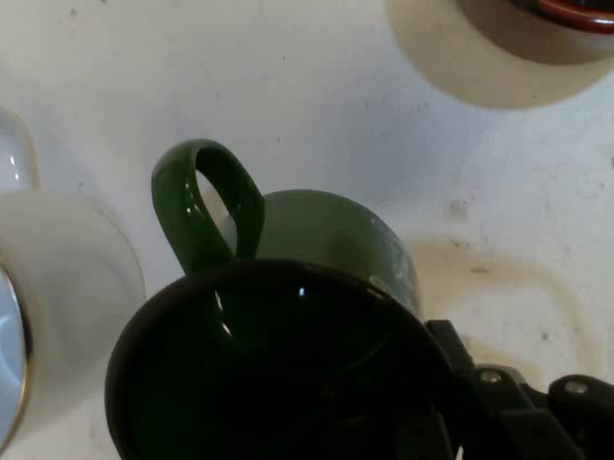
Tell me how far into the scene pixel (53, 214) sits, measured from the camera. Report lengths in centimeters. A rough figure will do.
About 25 cm
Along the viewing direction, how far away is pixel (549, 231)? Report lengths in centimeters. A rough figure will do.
About 26 cm
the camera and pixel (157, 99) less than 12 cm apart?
No
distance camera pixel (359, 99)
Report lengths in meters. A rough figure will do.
About 0.27 m
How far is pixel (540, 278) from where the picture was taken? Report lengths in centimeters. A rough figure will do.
About 26 cm
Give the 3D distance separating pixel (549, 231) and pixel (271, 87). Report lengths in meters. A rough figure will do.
About 0.13 m
